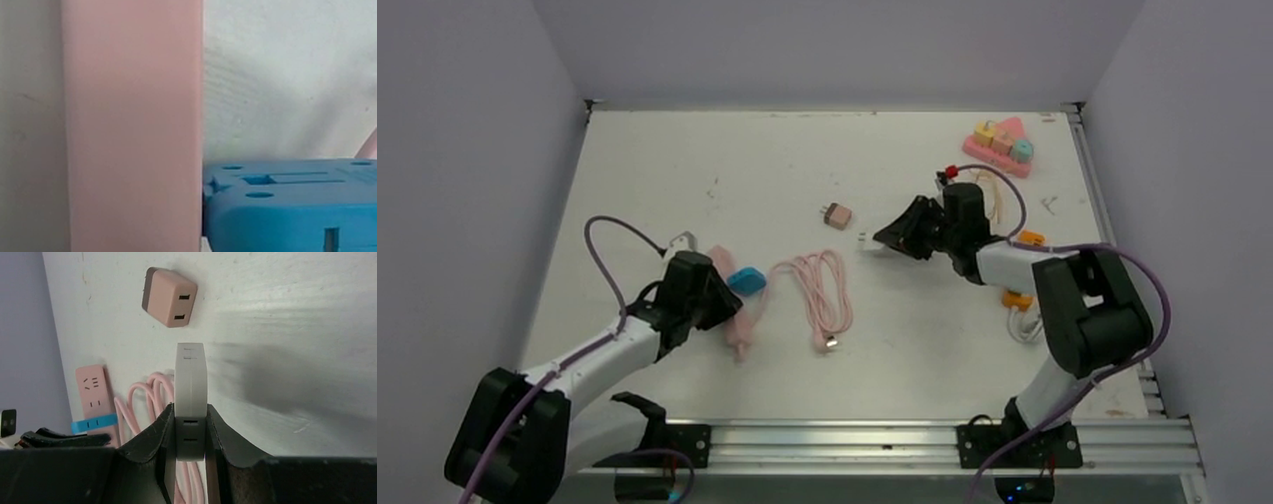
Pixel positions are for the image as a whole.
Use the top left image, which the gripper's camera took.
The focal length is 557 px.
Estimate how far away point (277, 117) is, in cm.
17.5
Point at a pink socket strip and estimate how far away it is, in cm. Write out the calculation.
Pixel: (132, 118)
Edges: (70, 203), (199, 203)
Apparent span = 199 - 70 = 129 px
True span: about 2.5 cm
Distance = focal length * true span / apparent span = 557 * 2.5 / 129 = 10.8 cm
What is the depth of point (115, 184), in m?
0.11
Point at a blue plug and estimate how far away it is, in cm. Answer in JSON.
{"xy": [337, 225], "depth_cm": 10.1}
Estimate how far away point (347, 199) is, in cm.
10.5
